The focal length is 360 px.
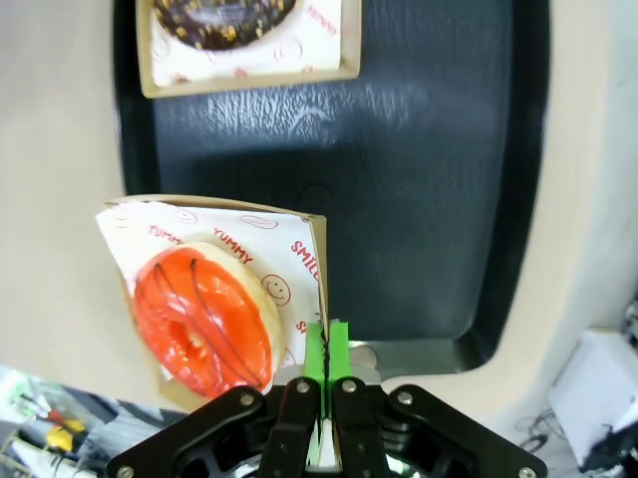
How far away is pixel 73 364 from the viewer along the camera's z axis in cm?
35.2

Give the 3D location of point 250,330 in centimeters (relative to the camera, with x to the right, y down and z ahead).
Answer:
(-2.9, 3.4, 14.5)

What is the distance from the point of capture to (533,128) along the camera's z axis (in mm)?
205

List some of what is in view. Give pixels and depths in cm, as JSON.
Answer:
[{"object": "lined cardboard box", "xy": [289, 234], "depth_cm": 14.6}]

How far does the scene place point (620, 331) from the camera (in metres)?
1.380

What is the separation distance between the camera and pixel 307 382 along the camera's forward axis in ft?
0.359

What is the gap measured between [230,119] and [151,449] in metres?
0.206

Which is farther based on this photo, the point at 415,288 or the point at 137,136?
the point at 415,288

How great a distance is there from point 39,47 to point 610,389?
196.7cm

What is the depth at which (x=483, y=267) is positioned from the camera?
0.270 m

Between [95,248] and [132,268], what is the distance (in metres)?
0.144

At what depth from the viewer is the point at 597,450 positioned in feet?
3.576

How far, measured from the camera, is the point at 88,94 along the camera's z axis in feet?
0.739

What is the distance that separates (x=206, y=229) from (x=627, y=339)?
2.056 meters

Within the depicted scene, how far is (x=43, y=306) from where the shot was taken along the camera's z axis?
31.6 centimetres

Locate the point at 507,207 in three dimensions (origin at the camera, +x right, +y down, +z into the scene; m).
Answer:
(0.138, -0.029, 0.242)

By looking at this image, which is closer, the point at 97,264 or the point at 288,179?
the point at 288,179

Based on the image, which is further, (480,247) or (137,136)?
(480,247)
